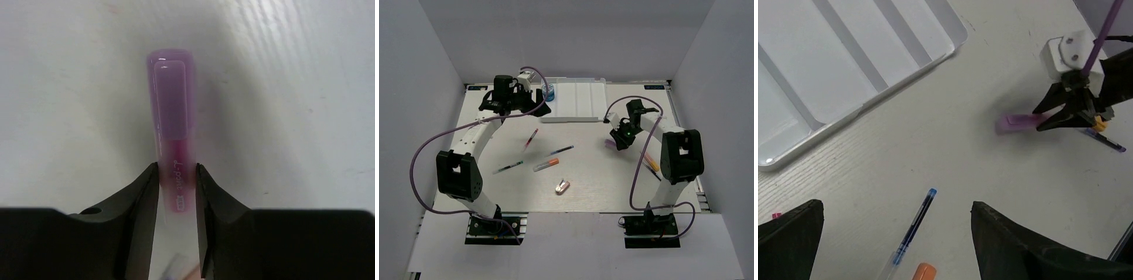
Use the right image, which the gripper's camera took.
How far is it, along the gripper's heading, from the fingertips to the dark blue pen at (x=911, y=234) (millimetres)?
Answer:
I'd say 94 mm.
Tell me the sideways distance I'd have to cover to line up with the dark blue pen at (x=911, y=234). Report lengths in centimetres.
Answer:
1.2 cm to the right.
